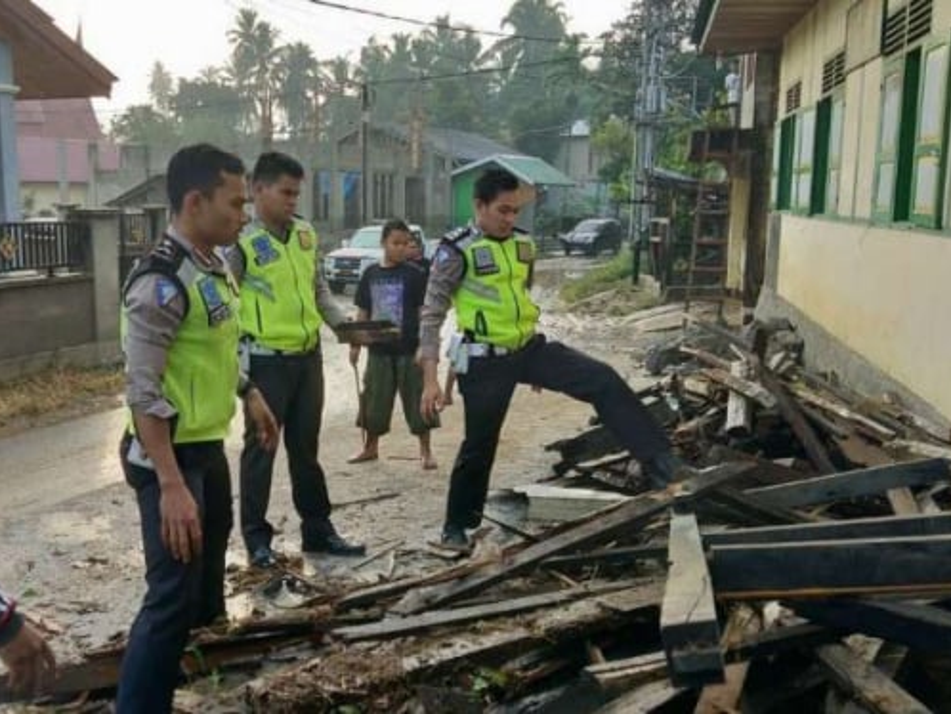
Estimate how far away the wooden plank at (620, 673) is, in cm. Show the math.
Edges: (583, 674), (666, 658)
Real size ~ 25.9 cm
Apparent size = sqrt((666 - 583)**2 + (674 - 658)**2) = 85 px
Focal length ~ 990 px
Distance from the camera = focal length * real size / apparent size = 990 * 25.9 / 85 = 301.7 cm
